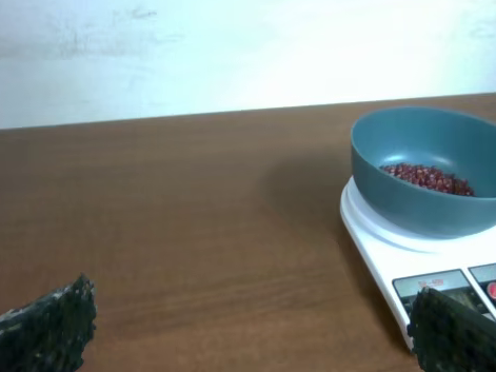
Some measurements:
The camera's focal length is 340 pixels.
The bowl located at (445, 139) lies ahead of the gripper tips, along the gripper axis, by 29.7 centimetres.
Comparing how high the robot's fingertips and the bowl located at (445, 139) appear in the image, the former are lower.
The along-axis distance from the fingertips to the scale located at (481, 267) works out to 16.9 centimetres.
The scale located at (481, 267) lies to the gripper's right.
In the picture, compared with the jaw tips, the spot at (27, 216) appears higher.
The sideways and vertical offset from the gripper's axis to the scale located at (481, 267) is 20.0 centimetres right and 12.9 centimetres down.
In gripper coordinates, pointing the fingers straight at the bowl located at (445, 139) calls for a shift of 21.2 centimetres right and 5.3 centimetres down.
